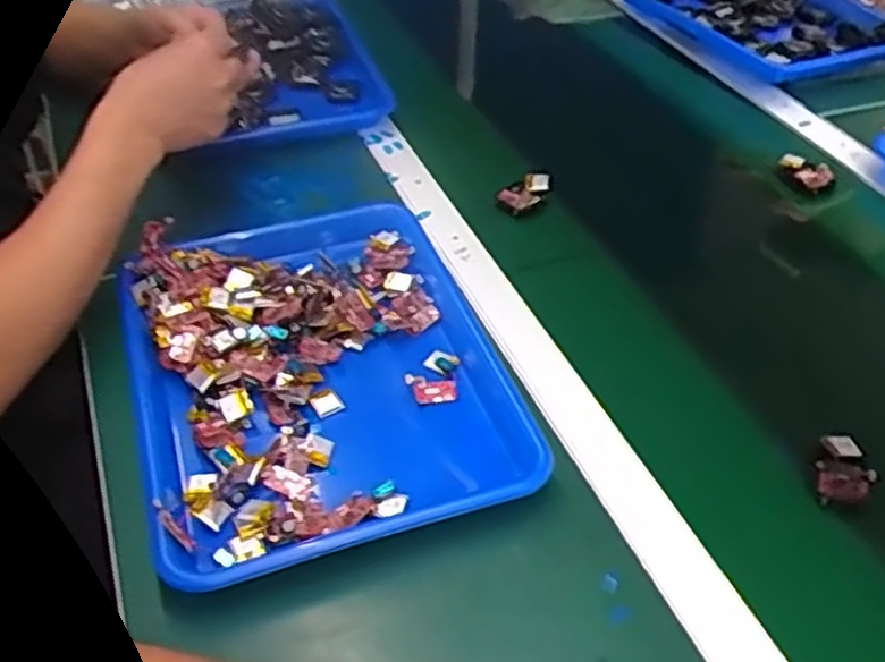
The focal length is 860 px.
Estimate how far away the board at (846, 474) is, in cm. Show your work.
Edges: (847, 434), (847, 505)
Physical size ≈ 4.8 cm
Apparent size = 505 - 434 = 71 px
Distance from the camera = focal length * physical size / apparent size = 860 * 4.8 / 71 = 58.1 cm
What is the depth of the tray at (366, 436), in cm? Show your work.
Edges: (151, 548), (542, 430)
Physical size ≈ 30.4 cm
Apparent size = sqrt((542 - 151)^2 + (548 - 430)^2) = 408 px
Distance from the camera = focal length * physical size / apparent size = 860 * 30.4 / 408 = 64.1 cm
